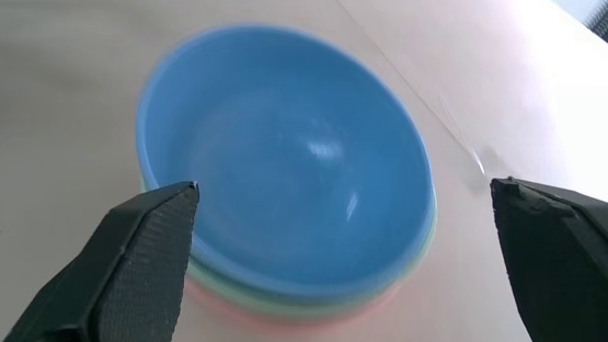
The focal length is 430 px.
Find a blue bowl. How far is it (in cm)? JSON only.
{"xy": [305, 156], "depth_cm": 25.3}
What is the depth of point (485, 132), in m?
0.37
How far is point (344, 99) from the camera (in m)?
0.26
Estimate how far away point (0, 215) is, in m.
0.21
